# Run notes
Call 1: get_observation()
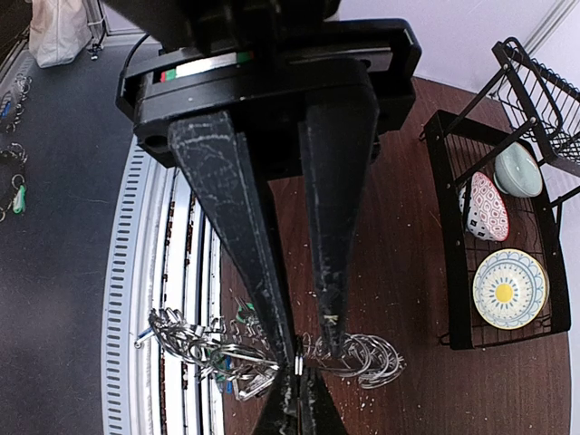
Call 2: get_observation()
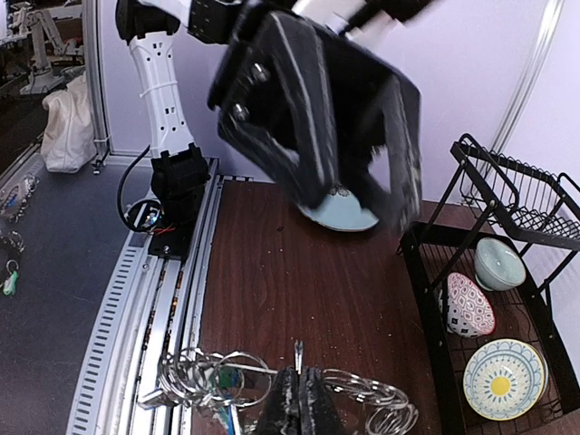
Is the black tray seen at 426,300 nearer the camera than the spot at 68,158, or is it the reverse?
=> the black tray seen at 426,300
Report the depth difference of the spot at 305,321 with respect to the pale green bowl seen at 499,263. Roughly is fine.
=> approx. -7 centimetres
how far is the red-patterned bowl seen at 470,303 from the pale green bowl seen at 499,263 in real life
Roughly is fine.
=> approx. 13 centimetres
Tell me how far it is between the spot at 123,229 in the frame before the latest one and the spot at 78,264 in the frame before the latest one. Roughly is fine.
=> approx. 8 centimetres
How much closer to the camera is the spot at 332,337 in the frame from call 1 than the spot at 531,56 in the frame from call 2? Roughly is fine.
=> 46 centimetres
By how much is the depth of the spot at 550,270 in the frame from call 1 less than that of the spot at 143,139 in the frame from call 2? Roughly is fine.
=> 21 centimetres
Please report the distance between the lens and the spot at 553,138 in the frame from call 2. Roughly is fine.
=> approx. 53 centimetres
